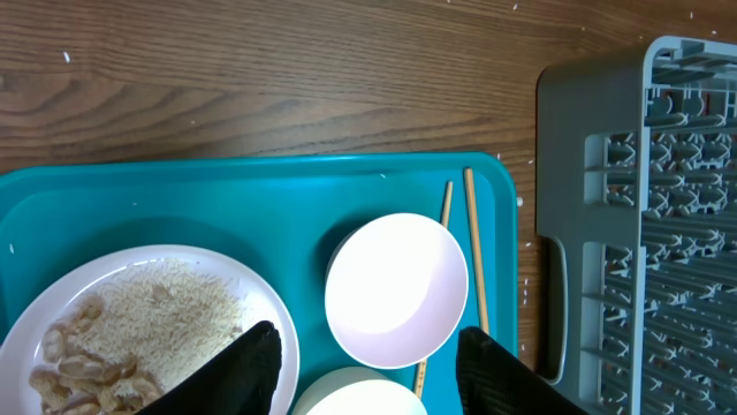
Depth estimate for the spot at pixel (55, 225), please. Measure in centimeters. No need to be exact.
=> 24
Quick one: depth of the spot at pixel (460, 218) in centimeters? No need to be exact.
=> 35
Report the depth value at the spot at pixel (408, 21). Measure in centimeters. No need to be exact.
=> 32
